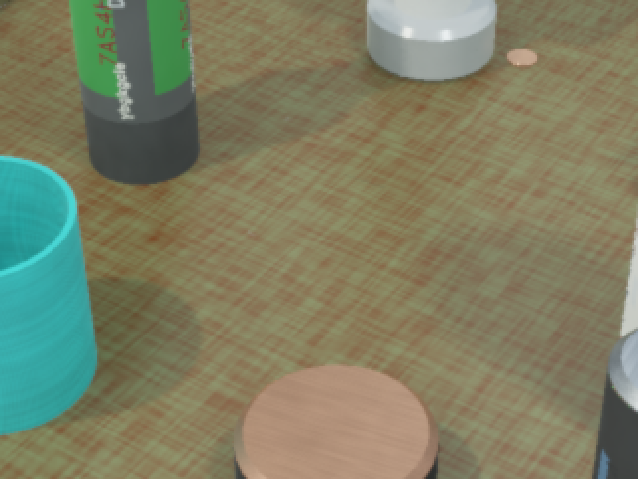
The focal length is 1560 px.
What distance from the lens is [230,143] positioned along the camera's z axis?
866 mm

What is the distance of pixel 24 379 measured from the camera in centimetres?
68.0

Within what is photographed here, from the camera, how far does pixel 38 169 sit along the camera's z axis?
0.699m

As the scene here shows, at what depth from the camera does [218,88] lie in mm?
909

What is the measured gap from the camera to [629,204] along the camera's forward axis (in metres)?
0.818

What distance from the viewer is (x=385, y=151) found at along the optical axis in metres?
0.858
